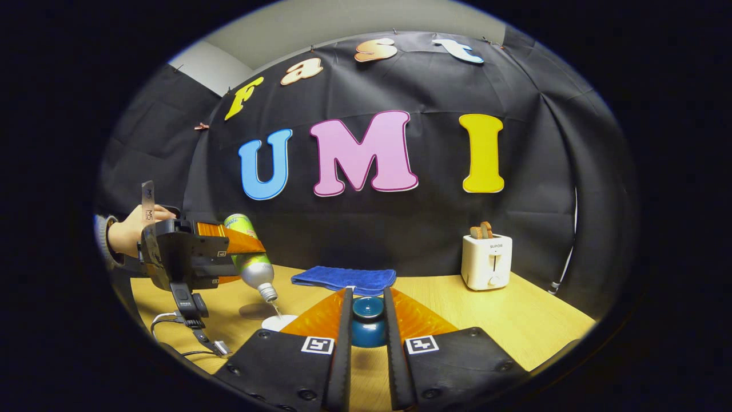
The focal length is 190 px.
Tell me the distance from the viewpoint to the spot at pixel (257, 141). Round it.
0.64 m or so.

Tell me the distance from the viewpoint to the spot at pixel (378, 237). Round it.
0.58 m or so.

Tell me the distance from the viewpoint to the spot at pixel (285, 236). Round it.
0.66 m or so.

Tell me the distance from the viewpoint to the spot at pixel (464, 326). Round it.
0.23 m or so.

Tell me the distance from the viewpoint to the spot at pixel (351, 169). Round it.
0.56 m or so.

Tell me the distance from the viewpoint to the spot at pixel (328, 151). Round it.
0.57 m or so.

